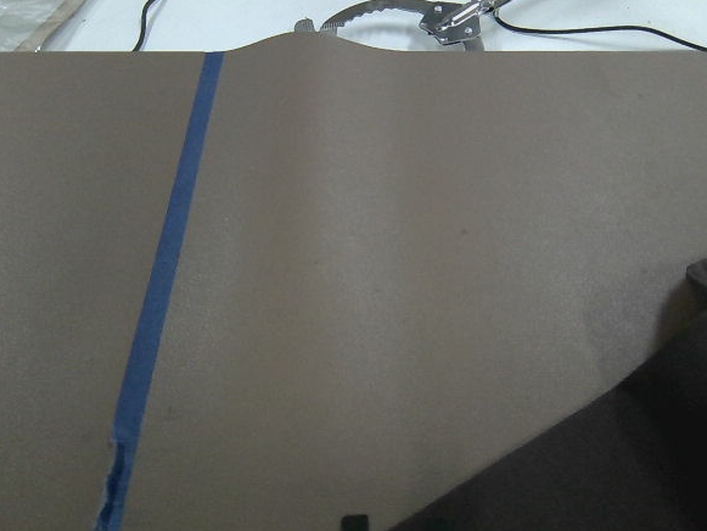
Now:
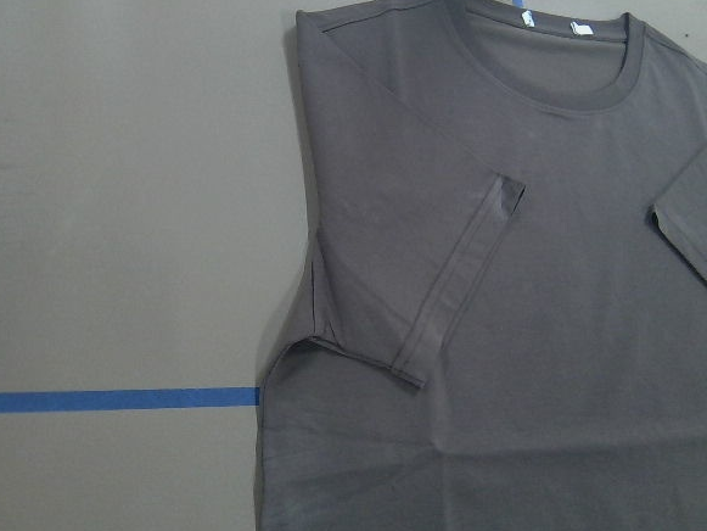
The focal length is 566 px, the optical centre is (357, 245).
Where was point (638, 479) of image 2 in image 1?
out of view
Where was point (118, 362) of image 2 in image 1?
out of view
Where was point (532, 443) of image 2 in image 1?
out of view
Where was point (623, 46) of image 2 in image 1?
out of view
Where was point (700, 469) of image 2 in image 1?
out of view
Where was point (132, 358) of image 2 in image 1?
out of view
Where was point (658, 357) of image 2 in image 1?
out of view
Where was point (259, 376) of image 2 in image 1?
out of view
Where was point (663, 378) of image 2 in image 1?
out of view
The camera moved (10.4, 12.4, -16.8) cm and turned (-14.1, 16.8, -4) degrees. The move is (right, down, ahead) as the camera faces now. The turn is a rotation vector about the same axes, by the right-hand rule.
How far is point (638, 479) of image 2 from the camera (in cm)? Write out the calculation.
Same point in image 1: out of view, so can't triangulate
Depth ≈ 36.8 cm
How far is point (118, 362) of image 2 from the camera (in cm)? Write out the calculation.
Same point in image 1: out of view, so can't triangulate
Depth ≈ 30.6 cm
